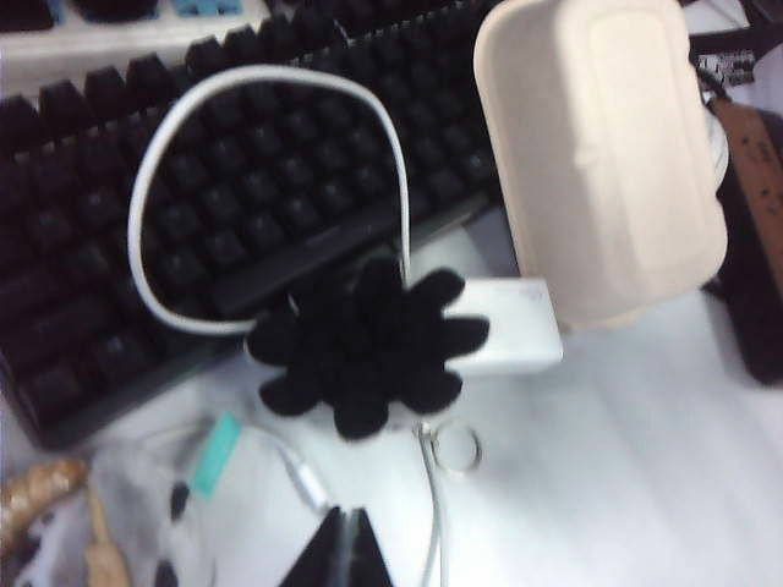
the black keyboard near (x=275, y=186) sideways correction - 5 cm to the left
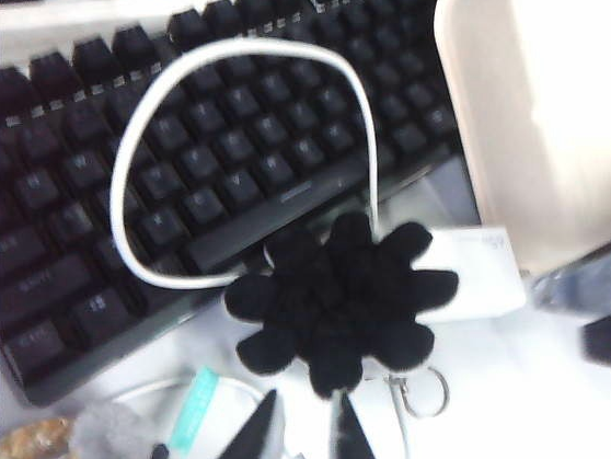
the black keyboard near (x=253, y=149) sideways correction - 4 cm to the left
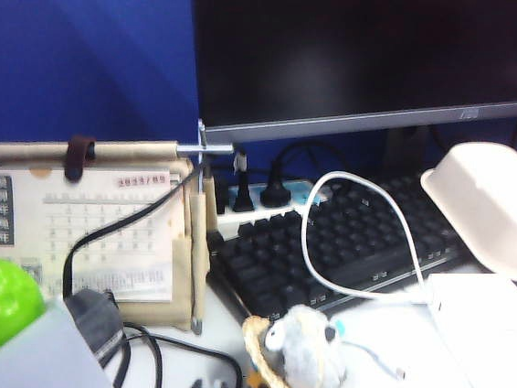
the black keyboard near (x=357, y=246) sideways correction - 11 cm to the right
